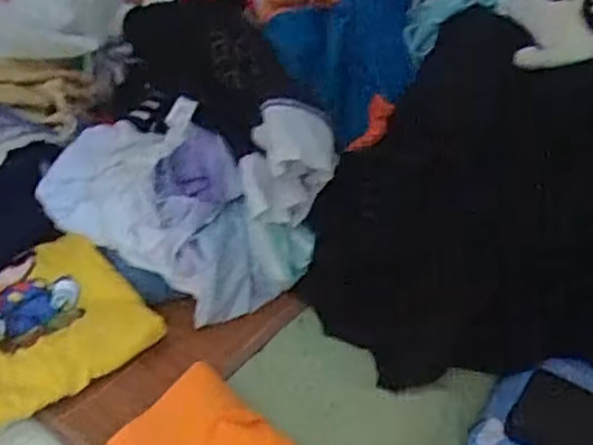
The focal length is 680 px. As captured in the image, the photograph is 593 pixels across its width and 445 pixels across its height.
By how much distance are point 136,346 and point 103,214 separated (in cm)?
14.8

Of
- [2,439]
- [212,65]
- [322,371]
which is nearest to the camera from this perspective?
[2,439]

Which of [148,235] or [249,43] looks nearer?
[148,235]

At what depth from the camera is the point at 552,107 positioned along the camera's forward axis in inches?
28.88

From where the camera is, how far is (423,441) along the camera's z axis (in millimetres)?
566

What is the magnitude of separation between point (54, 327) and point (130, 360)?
8.6cm

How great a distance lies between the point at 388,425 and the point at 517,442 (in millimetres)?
101

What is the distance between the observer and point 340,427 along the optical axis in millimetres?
580

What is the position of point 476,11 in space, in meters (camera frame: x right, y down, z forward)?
(0.190, -0.223, 0.750)

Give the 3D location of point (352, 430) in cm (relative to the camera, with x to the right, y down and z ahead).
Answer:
(4.7, 17.8, 57.7)

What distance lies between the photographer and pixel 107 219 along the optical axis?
696mm

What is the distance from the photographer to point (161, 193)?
680mm

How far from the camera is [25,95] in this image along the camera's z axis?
2.203ft

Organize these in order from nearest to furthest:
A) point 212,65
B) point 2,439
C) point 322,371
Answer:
1. point 2,439
2. point 322,371
3. point 212,65

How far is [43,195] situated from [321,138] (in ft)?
0.998

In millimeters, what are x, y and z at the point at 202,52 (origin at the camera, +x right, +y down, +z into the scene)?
(-100, -180, 718)

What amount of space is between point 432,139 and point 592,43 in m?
0.183

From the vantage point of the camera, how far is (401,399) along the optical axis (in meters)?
0.597

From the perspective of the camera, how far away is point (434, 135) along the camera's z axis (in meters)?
0.738

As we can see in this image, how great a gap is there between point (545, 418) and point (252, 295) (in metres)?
0.285

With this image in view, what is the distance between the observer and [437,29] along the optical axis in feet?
2.489

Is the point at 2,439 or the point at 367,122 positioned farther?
the point at 367,122
